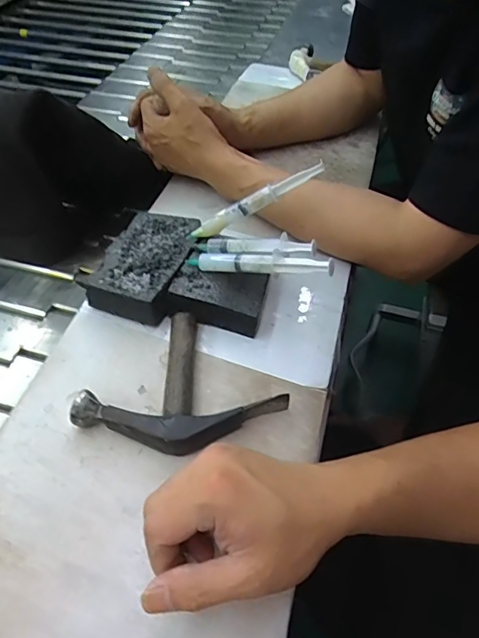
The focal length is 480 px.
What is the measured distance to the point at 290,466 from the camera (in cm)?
32.0

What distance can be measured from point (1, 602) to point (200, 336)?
0.248 meters

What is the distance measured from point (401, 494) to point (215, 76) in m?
0.958

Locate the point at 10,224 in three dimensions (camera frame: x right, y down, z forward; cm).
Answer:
(-26.7, -11.0, 56.2)

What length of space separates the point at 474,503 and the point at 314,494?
131 mm

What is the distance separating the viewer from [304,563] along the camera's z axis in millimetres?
287

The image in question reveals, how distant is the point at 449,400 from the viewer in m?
0.844

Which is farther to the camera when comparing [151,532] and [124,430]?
[124,430]

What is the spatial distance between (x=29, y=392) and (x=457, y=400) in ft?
2.297

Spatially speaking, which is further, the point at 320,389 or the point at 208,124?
the point at 208,124

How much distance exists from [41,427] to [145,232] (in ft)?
0.728

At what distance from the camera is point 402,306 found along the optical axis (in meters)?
1.334

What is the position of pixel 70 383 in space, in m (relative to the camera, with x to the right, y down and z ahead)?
(-0.147, 0.056, 0.421)

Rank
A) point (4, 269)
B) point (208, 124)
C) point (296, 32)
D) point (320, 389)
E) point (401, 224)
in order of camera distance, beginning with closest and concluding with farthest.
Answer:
point (320, 389), point (401, 224), point (208, 124), point (4, 269), point (296, 32)

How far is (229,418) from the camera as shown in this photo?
0.378 metres

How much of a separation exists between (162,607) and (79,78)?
1.007m

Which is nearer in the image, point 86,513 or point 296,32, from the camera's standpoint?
point 86,513

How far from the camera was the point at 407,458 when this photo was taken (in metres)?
0.336

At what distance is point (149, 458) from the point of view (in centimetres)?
37.7

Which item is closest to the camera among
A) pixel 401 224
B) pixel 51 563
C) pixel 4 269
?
pixel 51 563

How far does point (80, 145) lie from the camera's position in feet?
1.855

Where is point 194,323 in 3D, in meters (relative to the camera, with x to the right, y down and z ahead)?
(-0.042, 0.004, 0.443)

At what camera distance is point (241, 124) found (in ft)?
2.024
